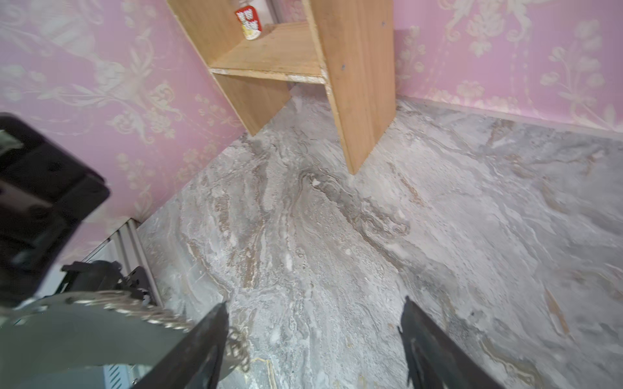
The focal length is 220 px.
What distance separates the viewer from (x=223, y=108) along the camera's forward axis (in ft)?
2.412

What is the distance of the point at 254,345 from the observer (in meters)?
0.350

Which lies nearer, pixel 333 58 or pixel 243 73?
pixel 333 58

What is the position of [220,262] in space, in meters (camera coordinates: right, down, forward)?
(-0.196, 0.146, 0.464)

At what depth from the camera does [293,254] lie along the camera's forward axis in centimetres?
41.9

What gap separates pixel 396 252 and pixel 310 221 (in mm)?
172

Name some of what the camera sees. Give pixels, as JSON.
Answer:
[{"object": "blurred fob", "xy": [84, 336]}]

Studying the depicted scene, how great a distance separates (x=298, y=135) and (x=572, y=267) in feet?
1.871

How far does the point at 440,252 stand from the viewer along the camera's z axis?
341 mm

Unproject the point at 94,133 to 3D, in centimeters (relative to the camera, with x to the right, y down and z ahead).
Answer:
(-54.9, -13.3, 54.9)

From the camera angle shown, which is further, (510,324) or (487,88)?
(487,88)

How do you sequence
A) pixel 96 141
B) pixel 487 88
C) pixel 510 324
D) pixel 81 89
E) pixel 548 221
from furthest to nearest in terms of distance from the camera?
1. pixel 96 141
2. pixel 81 89
3. pixel 487 88
4. pixel 548 221
5. pixel 510 324

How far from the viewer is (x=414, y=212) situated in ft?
1.281

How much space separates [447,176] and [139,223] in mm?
833

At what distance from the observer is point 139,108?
0.587 metres

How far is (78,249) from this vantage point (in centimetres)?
61.4

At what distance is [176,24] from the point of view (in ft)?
1.889

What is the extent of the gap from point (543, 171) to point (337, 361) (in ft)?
1.417
